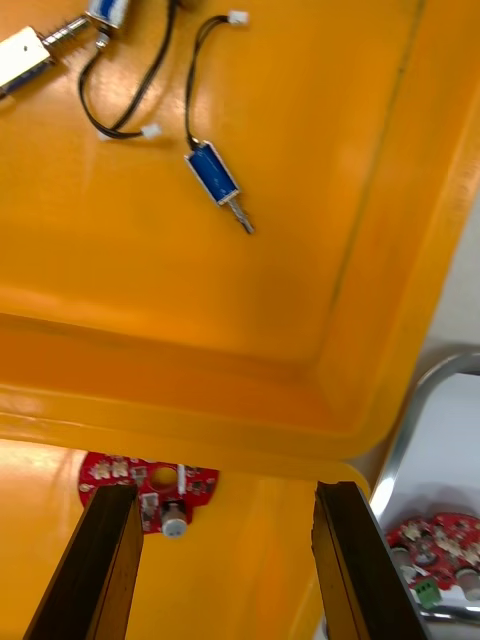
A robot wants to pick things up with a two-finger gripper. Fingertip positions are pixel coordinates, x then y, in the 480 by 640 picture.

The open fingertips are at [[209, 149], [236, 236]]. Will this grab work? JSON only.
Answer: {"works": false, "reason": "finger_hits_object"}

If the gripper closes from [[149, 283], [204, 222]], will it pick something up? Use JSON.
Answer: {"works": false, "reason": "misses"}

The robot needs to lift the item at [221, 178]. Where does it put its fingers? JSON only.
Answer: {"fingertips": [[184, 196], [242, 153]]}

